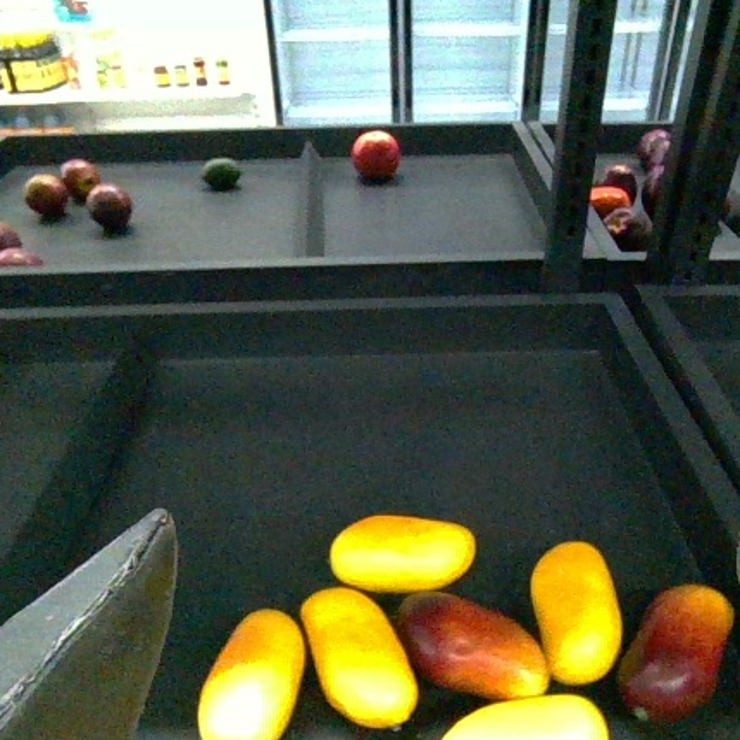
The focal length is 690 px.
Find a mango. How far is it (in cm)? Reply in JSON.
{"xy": [387, 554], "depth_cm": 57.8}
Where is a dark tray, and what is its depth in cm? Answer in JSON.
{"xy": [585, 438], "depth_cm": 76.7}
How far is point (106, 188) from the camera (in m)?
1.294
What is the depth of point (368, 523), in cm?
61.2
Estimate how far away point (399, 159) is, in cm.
149.1
